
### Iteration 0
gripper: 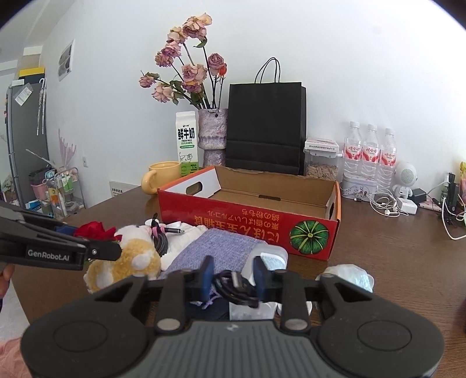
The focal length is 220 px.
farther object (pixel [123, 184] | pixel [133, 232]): pixel [123, 184]
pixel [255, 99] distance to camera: 61.8 cm
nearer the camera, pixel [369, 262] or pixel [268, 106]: pixel [369, 262]

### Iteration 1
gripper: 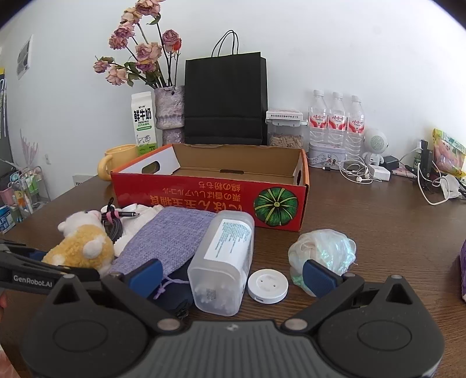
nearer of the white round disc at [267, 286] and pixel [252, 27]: the white round disc at [267, 286]
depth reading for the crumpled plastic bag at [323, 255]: 17.1 cm

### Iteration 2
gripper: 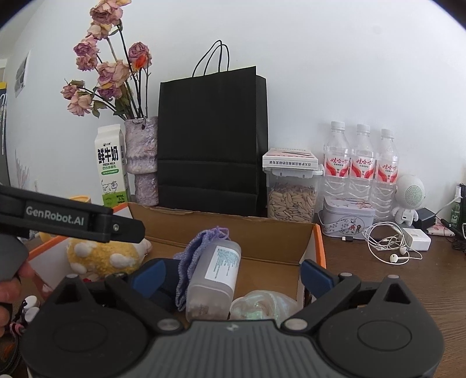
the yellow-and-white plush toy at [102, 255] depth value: 22.6 cm
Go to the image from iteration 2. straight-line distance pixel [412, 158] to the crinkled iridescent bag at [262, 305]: 51.7 cm
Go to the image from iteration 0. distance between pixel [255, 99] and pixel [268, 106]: 5.2 cm
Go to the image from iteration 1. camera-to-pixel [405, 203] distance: 37.1 cm
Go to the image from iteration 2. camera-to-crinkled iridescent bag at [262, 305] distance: 15.5 cm
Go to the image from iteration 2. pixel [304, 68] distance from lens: 41.5 cm
